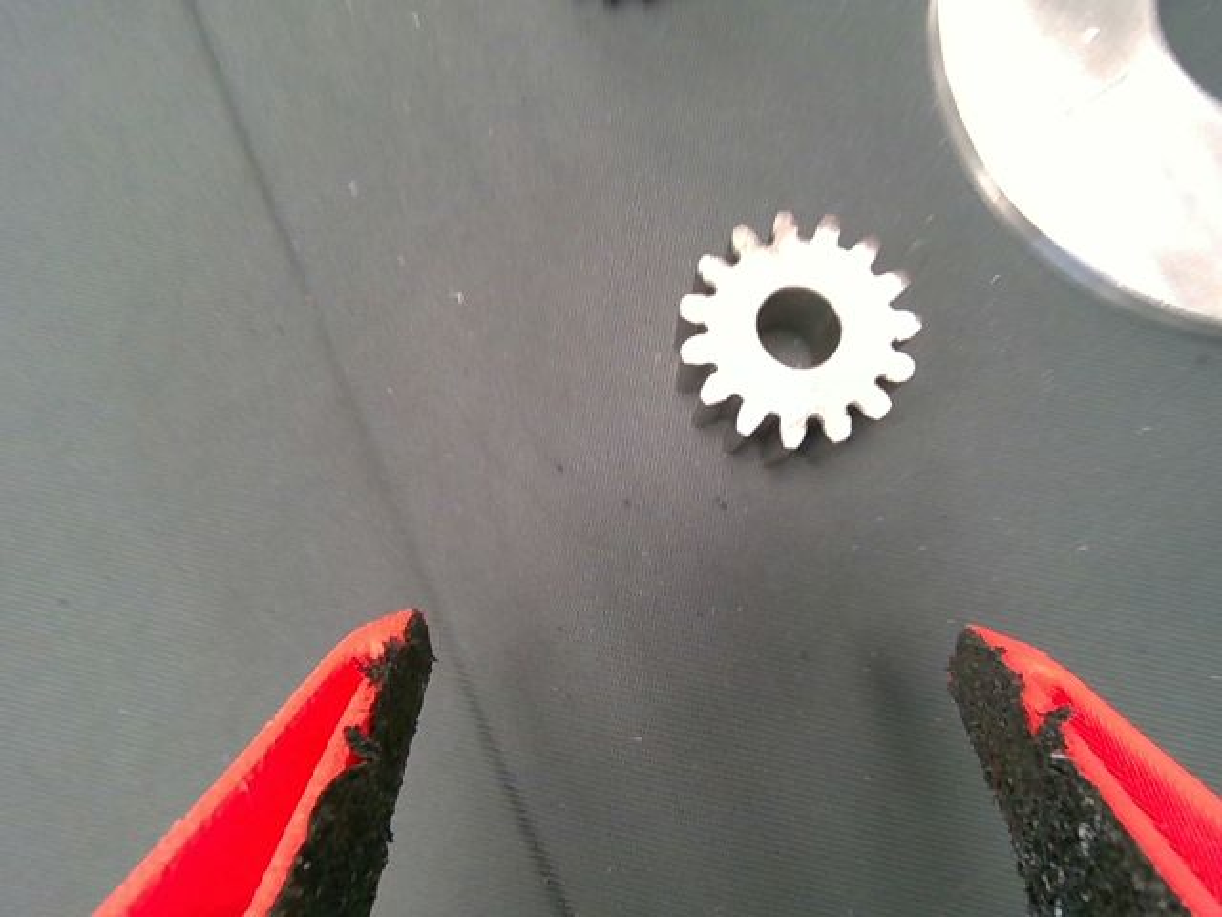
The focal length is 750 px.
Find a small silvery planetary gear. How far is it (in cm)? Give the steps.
Pixel: (795, 262)
Opposite edges: (736, 261), (875, 418)
Apparent span = √((875 - 736)² + (418 - 261)²) = 210 px
Actual span ≈ 3.8 cm
Depth = focal length · actual span / apparent span = 750 · 3.8 / 210 = 13.6 cm
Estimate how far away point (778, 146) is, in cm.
16.1
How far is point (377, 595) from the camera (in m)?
0.15
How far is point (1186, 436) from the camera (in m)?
0.15
